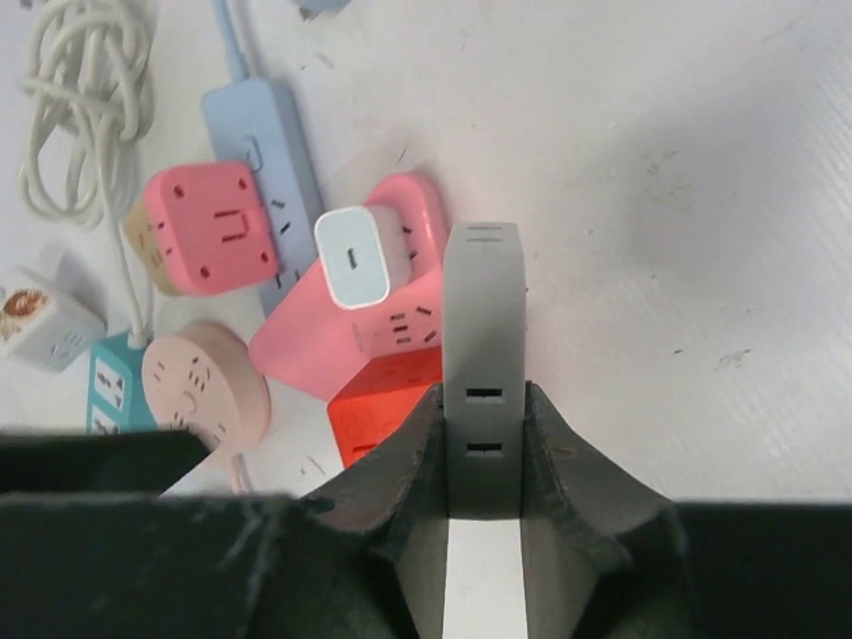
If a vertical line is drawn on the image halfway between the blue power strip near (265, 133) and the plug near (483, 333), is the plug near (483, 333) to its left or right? right
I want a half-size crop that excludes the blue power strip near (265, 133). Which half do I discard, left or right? left
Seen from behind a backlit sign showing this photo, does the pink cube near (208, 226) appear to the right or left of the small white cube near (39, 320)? left
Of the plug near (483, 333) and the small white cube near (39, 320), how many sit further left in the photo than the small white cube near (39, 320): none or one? none
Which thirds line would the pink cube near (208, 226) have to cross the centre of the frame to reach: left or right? right
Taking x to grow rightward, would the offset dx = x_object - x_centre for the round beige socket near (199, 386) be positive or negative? negative
